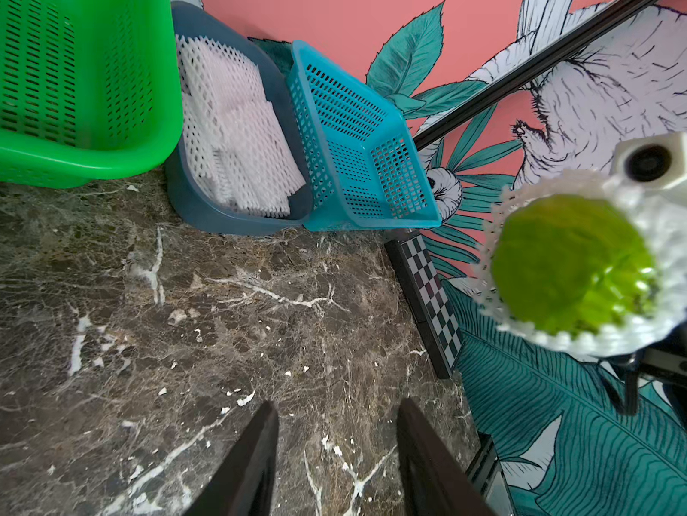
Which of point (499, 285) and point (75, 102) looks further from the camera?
point (75, 102)

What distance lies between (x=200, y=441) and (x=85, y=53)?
35.2cm

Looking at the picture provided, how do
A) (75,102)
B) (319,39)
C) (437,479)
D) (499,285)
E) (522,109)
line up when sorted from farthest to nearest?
1. (522,109)
2. (319,39)
3. (75,102)
4. (499,285)
5. (437,479)

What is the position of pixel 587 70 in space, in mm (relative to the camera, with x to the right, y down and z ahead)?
(520, -375, 622)

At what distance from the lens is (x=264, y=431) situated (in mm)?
80

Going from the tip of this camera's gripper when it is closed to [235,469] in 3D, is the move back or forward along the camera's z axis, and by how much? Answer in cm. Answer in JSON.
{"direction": "back", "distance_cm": 2.9}

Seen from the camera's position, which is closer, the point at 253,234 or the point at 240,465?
the point at 240,465

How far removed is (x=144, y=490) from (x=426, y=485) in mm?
246

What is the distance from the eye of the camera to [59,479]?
0.600 ft

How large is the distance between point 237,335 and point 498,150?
0.73m

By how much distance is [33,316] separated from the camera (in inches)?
7.65

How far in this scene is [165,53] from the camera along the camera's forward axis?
222 millimetres

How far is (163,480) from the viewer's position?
0.22m

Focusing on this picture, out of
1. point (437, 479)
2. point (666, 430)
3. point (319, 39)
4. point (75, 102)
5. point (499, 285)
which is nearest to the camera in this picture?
point (437, 479)

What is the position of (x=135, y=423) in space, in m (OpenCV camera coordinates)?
(-0.160, 0.119, 0.220)

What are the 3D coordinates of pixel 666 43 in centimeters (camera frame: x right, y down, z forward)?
(60.7, -37.7, 55.1)

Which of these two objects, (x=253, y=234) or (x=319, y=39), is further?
(x=319, y=39)

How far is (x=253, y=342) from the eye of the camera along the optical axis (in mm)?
317

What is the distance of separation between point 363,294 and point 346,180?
21.8 cm

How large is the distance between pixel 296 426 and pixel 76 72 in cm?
39.2

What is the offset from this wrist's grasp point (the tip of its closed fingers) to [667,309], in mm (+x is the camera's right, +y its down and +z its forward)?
(129, -29, 21)

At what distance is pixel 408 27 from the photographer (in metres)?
0.52

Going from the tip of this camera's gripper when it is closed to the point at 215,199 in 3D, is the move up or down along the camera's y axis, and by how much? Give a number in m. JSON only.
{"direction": "up", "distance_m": 0.101}

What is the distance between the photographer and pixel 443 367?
23.51 inches

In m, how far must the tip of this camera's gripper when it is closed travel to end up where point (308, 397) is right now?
0.28

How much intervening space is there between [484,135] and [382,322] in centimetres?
54.4

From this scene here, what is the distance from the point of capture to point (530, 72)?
26.37 inches
